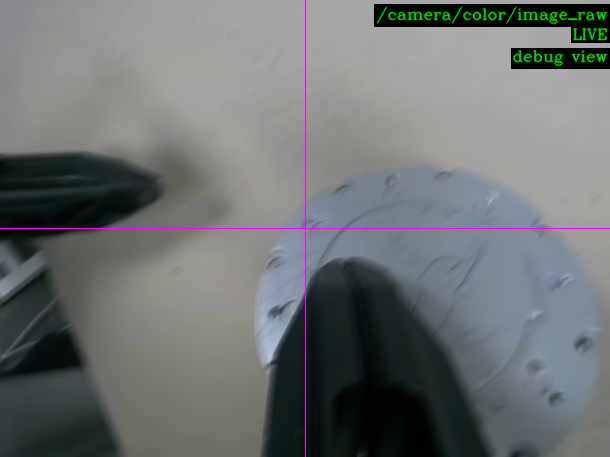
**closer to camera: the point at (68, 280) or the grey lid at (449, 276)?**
the grey lid at (449, 276)

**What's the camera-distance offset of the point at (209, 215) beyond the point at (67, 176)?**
1.5 inches

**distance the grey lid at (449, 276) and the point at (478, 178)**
1.4 inches

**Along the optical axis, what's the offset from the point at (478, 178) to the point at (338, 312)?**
-1.7 inches

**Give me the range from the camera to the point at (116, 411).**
5.7 inches

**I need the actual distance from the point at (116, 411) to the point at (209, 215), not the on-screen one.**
3.6 inches

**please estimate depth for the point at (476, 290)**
3.6 inches

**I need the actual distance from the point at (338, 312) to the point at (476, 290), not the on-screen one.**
1.7 inches

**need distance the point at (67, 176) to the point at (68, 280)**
2.5 inches

